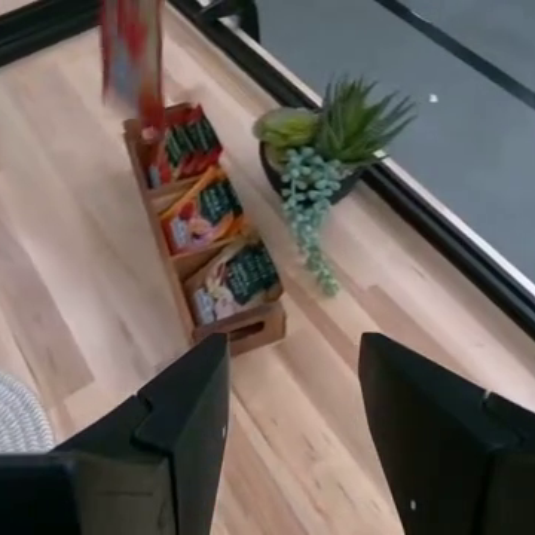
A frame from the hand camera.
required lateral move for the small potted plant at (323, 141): right
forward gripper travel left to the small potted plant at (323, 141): 317 mm
